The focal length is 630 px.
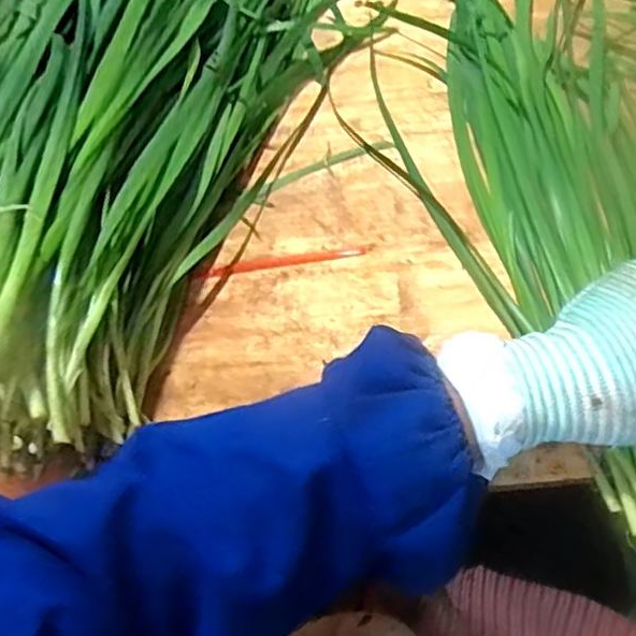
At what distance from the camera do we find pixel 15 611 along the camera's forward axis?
0.210m

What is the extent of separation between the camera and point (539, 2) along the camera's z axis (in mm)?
492

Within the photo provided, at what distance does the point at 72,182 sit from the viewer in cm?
37.1

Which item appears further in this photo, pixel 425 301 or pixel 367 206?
pixel 367 206

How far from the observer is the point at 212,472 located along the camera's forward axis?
0.256 metres

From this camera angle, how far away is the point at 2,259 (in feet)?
1.085

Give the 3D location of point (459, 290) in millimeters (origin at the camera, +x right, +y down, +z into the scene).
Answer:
(88, -16, 372)

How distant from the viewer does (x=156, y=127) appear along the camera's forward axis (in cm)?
42.1

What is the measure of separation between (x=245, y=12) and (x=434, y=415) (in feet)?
1.236

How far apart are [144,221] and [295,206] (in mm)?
102

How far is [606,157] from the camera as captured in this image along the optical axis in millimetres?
387

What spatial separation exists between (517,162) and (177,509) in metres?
0.292

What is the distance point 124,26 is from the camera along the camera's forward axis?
448 millimetres

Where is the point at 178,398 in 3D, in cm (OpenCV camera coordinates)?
(-7.6, 4.8, 38.1)

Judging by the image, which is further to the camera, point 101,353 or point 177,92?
point 177,92

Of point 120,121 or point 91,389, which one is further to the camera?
point 120,121

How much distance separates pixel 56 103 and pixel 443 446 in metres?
0.296

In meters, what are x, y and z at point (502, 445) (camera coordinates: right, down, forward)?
(0.082, 0.056, 0.260)

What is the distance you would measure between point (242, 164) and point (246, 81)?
6.1cm

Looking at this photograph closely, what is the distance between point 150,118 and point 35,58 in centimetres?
7.2

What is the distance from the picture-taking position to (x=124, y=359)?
37.3 cm
